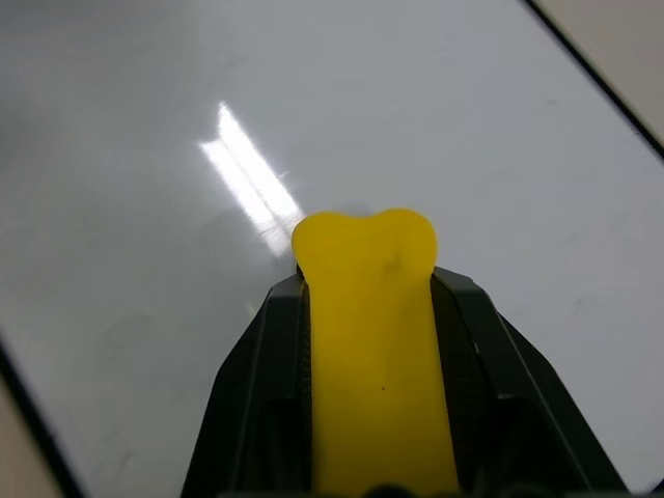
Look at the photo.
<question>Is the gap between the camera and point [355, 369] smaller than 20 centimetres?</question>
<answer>yes</answer>
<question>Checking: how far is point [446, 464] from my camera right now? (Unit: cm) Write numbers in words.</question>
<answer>seven centimetres</answer>
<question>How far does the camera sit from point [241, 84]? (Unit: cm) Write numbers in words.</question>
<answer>twelve centimetres</answer>
